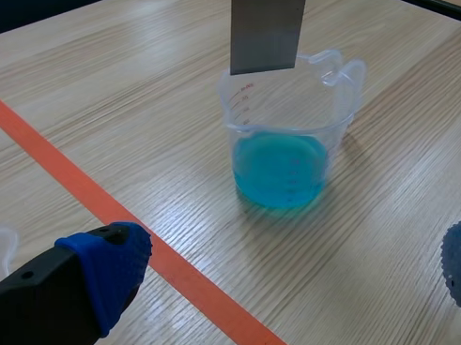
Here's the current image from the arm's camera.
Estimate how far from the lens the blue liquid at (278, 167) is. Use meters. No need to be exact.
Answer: approximately 0.25 meters
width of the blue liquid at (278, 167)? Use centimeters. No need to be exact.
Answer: approximately 7 centimeters
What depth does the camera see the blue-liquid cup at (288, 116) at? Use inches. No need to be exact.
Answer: approximately 12 inches
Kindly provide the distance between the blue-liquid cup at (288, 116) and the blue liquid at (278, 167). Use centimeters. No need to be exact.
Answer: approximately 8 centimeters
